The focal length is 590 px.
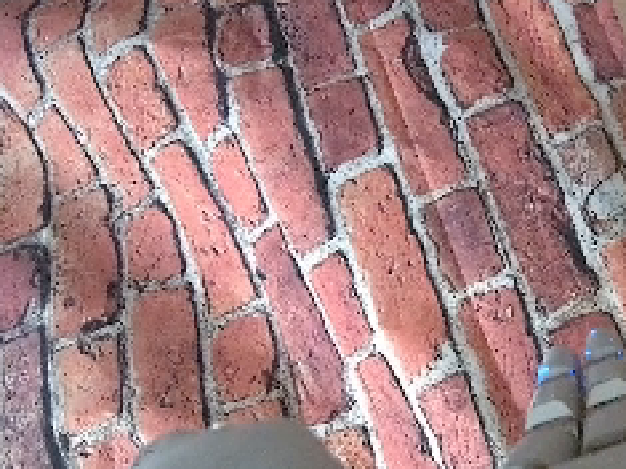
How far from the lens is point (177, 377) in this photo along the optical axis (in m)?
0.643

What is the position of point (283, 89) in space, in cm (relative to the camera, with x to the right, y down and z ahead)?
(-2.0, -13.1, 65.2)

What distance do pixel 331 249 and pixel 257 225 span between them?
0.104 metres

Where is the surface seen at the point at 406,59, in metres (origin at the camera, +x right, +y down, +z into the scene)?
(0.096, -0.160, 0.614)

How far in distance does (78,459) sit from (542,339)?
0.443 m

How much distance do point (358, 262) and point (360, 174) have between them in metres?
0.080

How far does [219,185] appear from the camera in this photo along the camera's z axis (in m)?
0.686

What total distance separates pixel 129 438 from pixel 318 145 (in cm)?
30.8

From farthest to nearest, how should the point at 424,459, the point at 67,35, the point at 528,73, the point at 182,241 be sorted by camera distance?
the point at 67,35, the point at 182,241, the point at 528,73, the point at 424,459

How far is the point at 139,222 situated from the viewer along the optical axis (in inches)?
30.07

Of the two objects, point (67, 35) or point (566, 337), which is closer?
point (566, 337)

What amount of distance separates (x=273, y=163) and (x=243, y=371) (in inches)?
7.51

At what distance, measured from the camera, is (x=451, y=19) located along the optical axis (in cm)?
62.0

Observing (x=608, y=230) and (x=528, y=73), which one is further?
(x=528, y=73)

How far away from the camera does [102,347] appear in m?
0.677

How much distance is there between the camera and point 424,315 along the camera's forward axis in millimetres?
523

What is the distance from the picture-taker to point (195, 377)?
0.640m

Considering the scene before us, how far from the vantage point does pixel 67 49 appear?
2.619ft

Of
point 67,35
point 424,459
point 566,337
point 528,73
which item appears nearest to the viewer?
point 566,337

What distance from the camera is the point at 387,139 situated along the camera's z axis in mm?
586

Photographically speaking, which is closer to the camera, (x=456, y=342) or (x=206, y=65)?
(x=456, y=342)

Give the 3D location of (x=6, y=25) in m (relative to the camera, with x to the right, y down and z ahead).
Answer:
(-0.327, -0.216, 0.872)

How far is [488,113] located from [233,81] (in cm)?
26.4
